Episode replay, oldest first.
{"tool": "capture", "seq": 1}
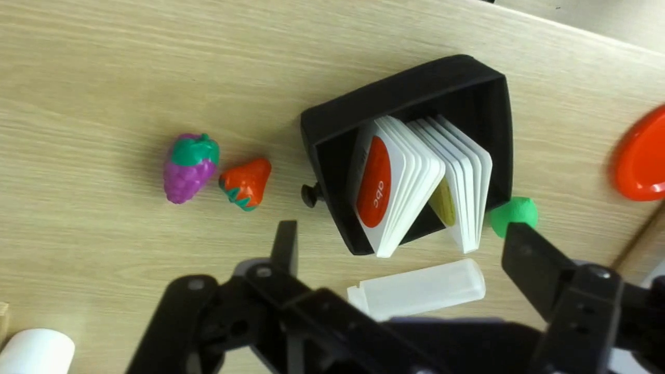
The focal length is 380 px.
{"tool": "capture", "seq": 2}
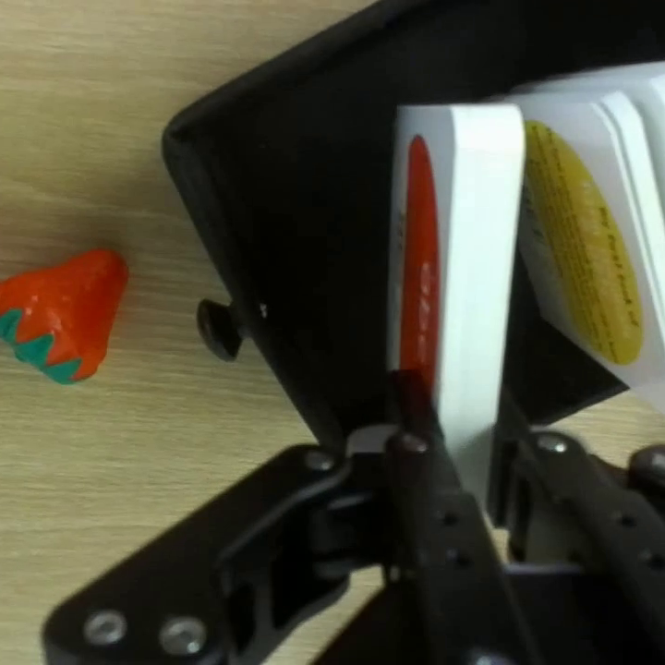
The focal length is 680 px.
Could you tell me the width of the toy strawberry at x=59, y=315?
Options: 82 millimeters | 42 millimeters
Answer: 42 millimeters
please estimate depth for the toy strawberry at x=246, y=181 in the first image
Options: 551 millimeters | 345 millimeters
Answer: 345 millimeters
